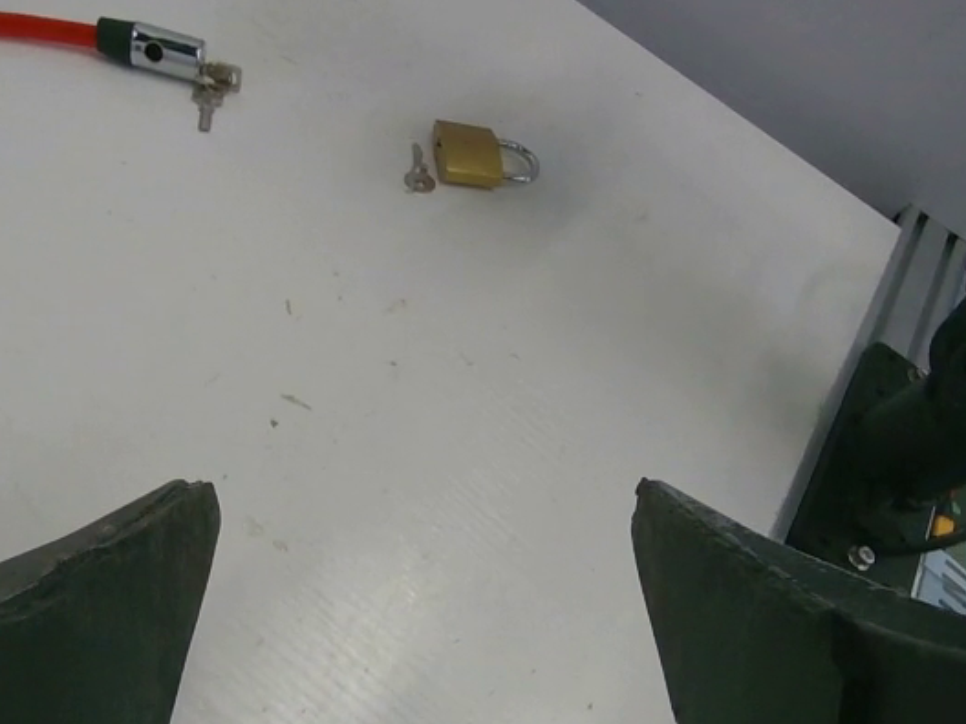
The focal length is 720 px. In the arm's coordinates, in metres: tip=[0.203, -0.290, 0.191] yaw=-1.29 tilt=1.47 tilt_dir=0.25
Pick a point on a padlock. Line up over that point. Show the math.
Padlock: at (469, 154)
Where the gripper would land: (303, 680)
Gap right in the image ≈ 0.070 m
Gap up in the image ≈ 0.317 m
Image right, in the arm's axes = (cos(yaw), sin(yaw)) = (cos(-1.29), sin(-1.29)) = (0.277, -0.961)
Image up, in the arm's axes = (-sin(yaw), cos(yaw)) = (0.961, 0.277)
Move = gap right × image right + gap up × image up = 0.070 × (0.277, -0.961) + 0.317 × (0.961, 0.277) = (0.324, 0.021) m
Target = tip + move = (0.203, -0.290) + (0.324, 0.021) = (0.527, -0.269) m
Distance to move = √(0.324² + 0.021²) = 0.325 m
Already lined up (within 0.02 m)? 0.325 ≥ 0.02, so no
